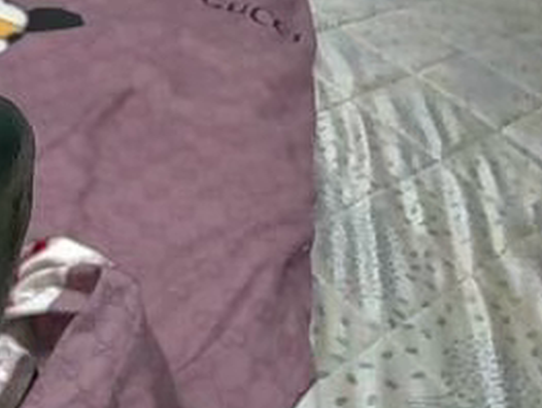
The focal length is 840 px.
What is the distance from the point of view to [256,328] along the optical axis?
1.566 feet

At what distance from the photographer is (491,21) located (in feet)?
3.003

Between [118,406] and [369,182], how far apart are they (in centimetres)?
33.6

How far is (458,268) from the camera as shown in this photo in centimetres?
59.7

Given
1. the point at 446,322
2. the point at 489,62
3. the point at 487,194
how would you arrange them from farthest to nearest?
the point at 489,62
the point at 487,194
the point at 446,322

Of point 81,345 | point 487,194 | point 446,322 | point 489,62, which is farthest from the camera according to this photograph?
point 489,62

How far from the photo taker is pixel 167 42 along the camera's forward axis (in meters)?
0.677

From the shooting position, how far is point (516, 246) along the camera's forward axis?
0.633m

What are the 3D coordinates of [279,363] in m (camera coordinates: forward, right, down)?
(0.469, 0.004, 0.085)

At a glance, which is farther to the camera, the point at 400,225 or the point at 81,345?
the point at 400,225

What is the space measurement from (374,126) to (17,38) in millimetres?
301

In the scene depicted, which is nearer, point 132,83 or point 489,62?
point 132,83

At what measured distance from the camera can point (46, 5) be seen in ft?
2.234

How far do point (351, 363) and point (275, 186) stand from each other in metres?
0.128

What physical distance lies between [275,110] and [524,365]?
25.5cm

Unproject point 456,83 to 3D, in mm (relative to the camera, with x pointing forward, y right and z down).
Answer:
(792, 178, -117)

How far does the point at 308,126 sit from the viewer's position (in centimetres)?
65.9

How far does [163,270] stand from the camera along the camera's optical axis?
0.495m

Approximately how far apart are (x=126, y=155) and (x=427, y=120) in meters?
0.292

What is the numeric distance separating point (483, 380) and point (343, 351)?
0.089 metres

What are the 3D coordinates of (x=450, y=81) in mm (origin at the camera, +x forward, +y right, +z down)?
(793, 172, -119)

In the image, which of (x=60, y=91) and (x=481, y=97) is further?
(x=481, y=97)

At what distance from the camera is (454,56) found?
0.830 metres
